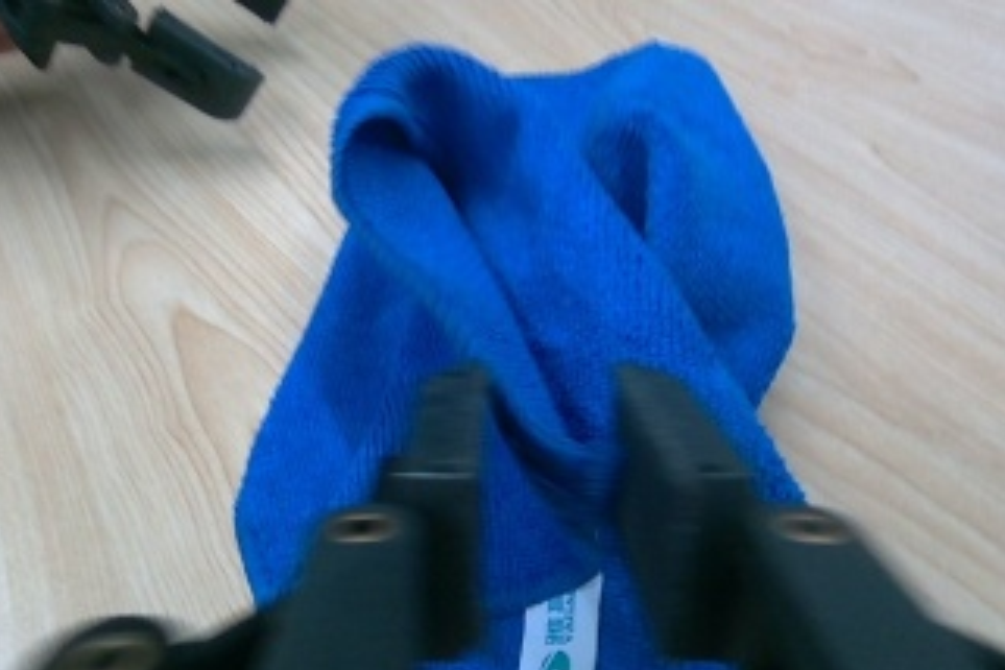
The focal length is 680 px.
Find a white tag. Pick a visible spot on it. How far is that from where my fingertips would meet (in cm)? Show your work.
Where the fingertips would meet: pixel (544, 415), depth ≈ 11.2 cm
White tag: pixel (558, 652), depth ≈ 13.2 cm
Ahead = object depth - fingertip depth = 13.2 - 11.2 = 2.0 cm
Right of the fingertips ≈ 0.5 cm
Down from the fingertips ≈ 4.7 cm
Distance = √(ahead² + right² + down²) = √(2.0² + 0.5² + 4.7²) = 5.1 cm
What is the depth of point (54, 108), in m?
0.295
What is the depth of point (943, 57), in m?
0.276
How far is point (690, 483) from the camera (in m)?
0.074
